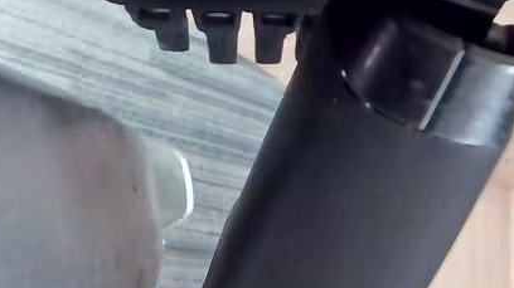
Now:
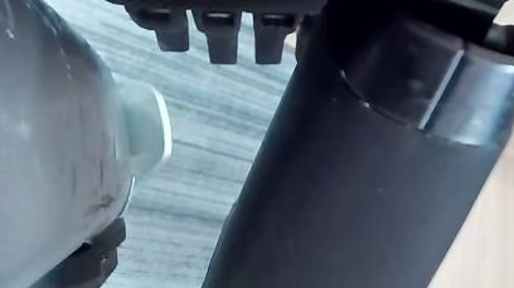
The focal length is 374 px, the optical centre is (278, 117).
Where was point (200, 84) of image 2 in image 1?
[172, 109]
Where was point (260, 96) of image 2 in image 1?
[233, 119]
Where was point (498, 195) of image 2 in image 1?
hidden
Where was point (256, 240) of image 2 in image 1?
on the gripper
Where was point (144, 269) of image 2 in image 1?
out of view
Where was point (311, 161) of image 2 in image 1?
on the gripper
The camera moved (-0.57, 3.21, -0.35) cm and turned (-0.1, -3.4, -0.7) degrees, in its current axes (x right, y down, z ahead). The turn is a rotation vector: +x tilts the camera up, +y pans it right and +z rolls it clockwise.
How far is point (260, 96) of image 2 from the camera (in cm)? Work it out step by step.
Same point in image 1: (233, 119)
Lens distortion: small
Without the rotation = (233, 119) rotated by (0.1, 3.4, 0.7) degrees = (255, 118)
Shift in y = 118 - 96 = 22 px
Pixels from centre = 118 - 117 = 1 px
Depth = (focal length · move down - pixels from centre · move ahead) / shift = (374 · 3.21 - 1 · (-0.35)) / 22 = (1200.54 - (-0.35)) / 22 = 1200.89 / 22 = 54.6 cm
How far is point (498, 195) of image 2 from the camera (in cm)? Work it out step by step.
Same point in image 1: hidden, so can't triangulate
Depth by eye ≈ 65.0 cm
